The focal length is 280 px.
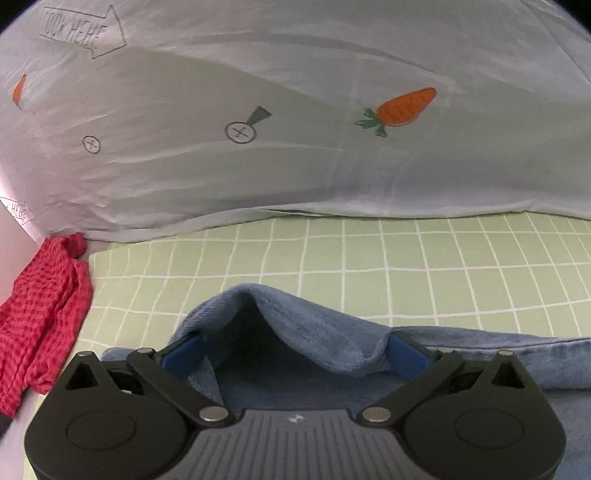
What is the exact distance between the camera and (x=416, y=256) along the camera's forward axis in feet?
0.78

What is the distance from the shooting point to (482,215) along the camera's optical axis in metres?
0.25

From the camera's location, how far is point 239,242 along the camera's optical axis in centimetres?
28.7

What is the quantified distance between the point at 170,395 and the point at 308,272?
19.1cm

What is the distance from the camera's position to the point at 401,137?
0.18m

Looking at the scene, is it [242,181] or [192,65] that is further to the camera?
[242,181]

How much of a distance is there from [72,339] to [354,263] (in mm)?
320

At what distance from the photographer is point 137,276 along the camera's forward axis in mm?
286

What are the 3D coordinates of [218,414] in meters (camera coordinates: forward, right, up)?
(0.060, -0.019, -0.036)

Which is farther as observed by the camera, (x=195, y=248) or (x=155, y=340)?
(x=195, y=248)

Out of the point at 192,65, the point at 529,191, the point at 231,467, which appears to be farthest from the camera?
the point at 529,191

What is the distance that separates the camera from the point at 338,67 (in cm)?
14.8

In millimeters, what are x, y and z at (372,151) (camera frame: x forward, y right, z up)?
(202, 59, 93)

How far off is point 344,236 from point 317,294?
7.0 centimetres

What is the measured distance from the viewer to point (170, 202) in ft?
0.92

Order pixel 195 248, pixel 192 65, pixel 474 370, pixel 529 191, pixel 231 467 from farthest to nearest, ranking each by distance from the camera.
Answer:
pixel 195 248, pixel 529 191, pixel 192 65, pixel 474 370, pixel 231 467

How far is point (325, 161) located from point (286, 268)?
0.333ft

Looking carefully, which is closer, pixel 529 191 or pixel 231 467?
pixel 231 467

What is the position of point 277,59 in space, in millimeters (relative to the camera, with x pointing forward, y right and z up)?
(149, -13, 141)

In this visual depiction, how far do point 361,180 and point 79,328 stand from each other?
0.35m

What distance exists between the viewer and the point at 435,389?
0.07m

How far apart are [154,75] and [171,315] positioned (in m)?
0.21

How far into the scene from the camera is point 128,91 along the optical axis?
0.559 feet
